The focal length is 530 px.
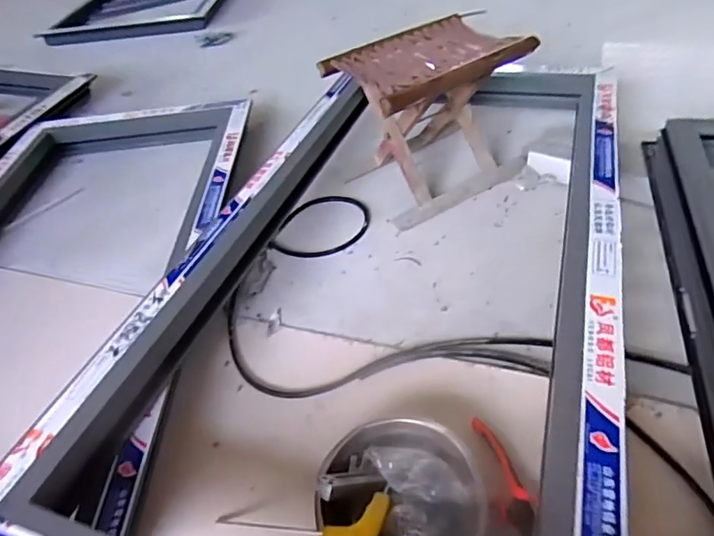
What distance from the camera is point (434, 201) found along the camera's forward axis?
1013 millimetres

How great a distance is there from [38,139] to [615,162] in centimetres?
126.7

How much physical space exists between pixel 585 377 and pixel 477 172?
618 mm

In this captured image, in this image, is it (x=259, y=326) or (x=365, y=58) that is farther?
(x=365, y=58)

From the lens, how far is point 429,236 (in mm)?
965

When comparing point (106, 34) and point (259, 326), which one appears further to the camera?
point (106, 34)

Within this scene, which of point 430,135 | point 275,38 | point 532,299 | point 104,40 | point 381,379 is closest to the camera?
point 381,379

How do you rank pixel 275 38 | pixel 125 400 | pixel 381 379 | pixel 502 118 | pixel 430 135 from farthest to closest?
pixel 275 38, pixel 502 118, pixel 430 135, pixel 381 379, pixel 125 400

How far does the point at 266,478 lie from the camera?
65.8 centimetres

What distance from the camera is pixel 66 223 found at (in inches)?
43.56

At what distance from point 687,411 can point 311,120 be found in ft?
2.604

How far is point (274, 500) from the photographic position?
2.101ft

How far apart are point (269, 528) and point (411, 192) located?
64.6 centimetres

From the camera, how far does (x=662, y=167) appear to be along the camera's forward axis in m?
0.929

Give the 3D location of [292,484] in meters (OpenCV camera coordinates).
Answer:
(-0.080, 0.269, 0.652)

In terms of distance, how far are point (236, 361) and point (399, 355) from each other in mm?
244

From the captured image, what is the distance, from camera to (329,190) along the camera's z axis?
1.107 metres

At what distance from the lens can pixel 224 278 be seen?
0.764m

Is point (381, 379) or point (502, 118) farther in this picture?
point (502, 118)

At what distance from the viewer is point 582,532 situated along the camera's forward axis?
0.439m

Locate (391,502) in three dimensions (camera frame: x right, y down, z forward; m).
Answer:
(0.036, 0.247, 0.557)

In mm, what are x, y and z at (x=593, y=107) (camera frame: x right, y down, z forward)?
(438, -298, 991)

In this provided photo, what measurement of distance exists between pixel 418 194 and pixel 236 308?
1.323 feet
